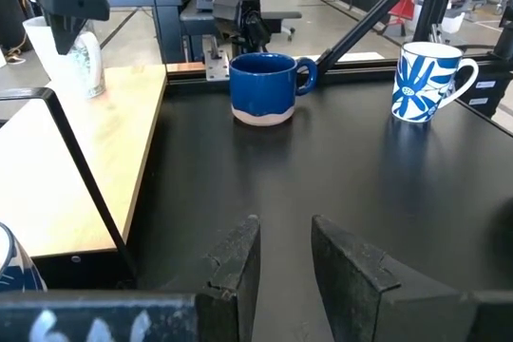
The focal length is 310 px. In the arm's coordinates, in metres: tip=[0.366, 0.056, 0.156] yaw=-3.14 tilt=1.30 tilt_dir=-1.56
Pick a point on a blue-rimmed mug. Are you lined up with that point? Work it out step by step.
Blue-rimmed mug: pixel (431, 61)
Going straight down, the gripper lands: below the image
Offset right in the image ≈ 0.229 m
Offset up in the image ≈ 0.361 m
Image right, in the arm's axes = (cos(yaw), sin(yaw)) = (cos(-3.14), sin(-3.14)) = (-1.000, -0.002)
Image up, in the arm's axes = (-sin(yaw), cos(yaw)) = (0.002, -1.000)
Move = offset right * image right + offset up * image up = 0.229 * (-1.000, -0.002) + 0.361 * (0.002, -1.000) = (-0.228, -0.361) m
Goal = tip + move = (0.366, 0.056) + (-0.228, -0.361) = (0.138, -0.305) m
Distance to move = sqrt((-0.228)^2 + (-0.361)^2) = 0.427 m
Lined up (within 0.02 m)? 0.427 >= 0.02, so no
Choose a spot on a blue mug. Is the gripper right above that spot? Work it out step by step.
Blue mug: pixel (265, 89)
Going straight down, the gripper lands: below the image
Offset right in the image ≈ -0.004 m
Offset up in the image ≈ 0.356 m
Image right, in the arm's axes = (cos(yaw), sin(yaw)) = (cos(-3.14), sin(-3.14)) = (-1.000, -0.002)
Image up, in the arm's axes = (-sin(yaw), cos(yaw)) = (0.002, -1.000)
Move = offset right * image right + offset up * image up = -0.004 * (-1.000, -0.002) + 0.356 * (0.002, -1.000) = (0.005, -0.356) m
Goal = tip + move = (0.366, 0.056) + (0.005, -0.356) = (0.371, -0.300) m
Distance to move = sqrt(0.005^2 + (-0.356)^2) = 0.356 m
Lined up (within 0.02 m)? 0.356 >= 0.02, so no
